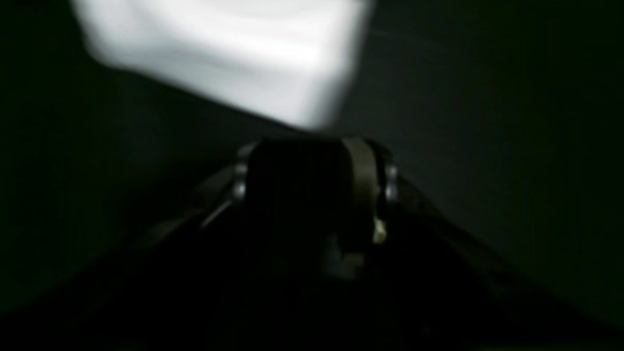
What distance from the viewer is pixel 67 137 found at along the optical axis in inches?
5.68

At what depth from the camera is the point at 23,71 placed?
154 millimetres

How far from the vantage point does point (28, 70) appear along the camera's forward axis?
0.153 meters

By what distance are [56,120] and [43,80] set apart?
0.080ft

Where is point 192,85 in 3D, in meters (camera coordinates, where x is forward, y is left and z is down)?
(0.135, 0.055, -0.041)

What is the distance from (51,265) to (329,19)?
6.82 inches

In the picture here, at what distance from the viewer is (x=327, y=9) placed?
0.423ft

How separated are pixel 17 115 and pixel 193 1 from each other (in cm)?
11.1

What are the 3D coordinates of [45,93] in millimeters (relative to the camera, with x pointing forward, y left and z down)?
(150, 138, -43)

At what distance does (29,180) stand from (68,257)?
0.151 ft

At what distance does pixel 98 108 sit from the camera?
5.63 inches

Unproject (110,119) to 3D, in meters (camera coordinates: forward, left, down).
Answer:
(0.141, 0.098, -0.027)

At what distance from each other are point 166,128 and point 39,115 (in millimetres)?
74

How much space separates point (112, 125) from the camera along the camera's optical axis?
0.141m

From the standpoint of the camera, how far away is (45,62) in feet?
0.499

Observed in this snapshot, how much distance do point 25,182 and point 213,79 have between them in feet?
0.363

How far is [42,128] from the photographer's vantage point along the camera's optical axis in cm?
14.7

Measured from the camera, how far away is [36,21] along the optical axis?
15.7 centimetres
